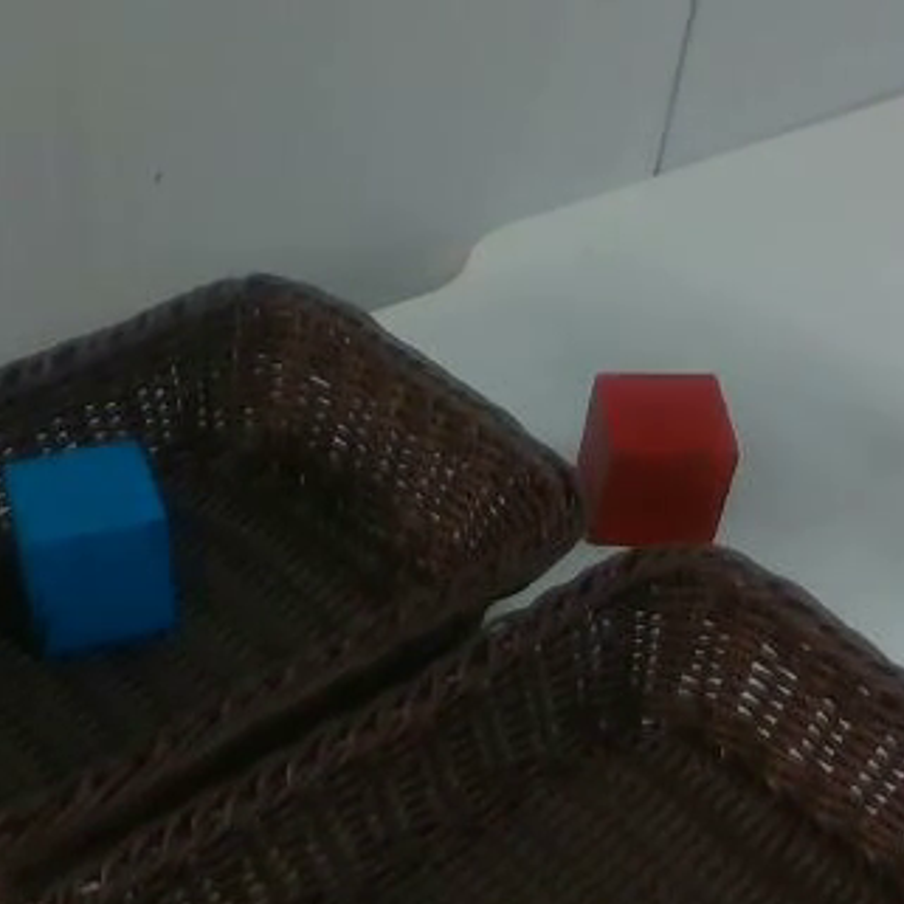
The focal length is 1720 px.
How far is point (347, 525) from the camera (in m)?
0.666
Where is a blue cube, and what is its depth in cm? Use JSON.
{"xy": [85, 511], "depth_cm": 58.1}
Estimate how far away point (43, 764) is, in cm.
57.2
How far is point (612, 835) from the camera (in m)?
0.569
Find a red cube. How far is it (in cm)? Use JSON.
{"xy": [657, 460], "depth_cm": 65.3}
